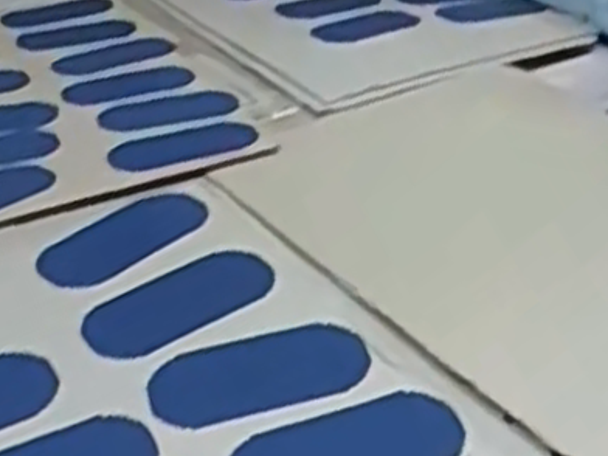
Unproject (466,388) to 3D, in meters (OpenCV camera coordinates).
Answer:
(0.100, 0.100, 0.655)

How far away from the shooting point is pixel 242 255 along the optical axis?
29.15 inches

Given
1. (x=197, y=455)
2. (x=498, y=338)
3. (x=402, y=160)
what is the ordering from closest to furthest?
1. (x=197, y=455)
2. (x=498, y=338)
3. (x=402, y=160)

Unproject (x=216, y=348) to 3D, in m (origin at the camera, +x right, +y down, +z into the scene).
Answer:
(-0.055, 0.076, 0.671)

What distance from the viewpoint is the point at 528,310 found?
35.24 inches

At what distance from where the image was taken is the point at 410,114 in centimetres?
103.2

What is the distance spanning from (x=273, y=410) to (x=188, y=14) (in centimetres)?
76.6

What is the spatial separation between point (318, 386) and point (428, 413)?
6.8cm

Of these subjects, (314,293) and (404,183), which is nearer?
(314,293)

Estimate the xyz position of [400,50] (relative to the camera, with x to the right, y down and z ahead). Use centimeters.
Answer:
(10.6, -19.4, 116.9)

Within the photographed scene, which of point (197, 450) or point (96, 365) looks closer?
point (197, 450)

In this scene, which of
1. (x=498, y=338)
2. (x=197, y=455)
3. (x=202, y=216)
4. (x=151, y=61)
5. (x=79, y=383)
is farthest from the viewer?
(x=151, y=61)

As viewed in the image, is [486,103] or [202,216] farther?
[486,103]

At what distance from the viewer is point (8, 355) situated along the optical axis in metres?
0.67

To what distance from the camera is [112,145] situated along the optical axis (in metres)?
0.97

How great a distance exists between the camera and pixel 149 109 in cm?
103.2

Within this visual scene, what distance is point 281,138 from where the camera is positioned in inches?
38.27

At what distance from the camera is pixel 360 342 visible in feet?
2.14

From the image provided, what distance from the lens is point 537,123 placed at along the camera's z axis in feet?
3.35

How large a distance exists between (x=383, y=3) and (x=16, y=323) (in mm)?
700

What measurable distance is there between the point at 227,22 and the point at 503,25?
0.32 metres

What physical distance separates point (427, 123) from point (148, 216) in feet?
1.14

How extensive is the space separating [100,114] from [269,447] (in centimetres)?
52.9
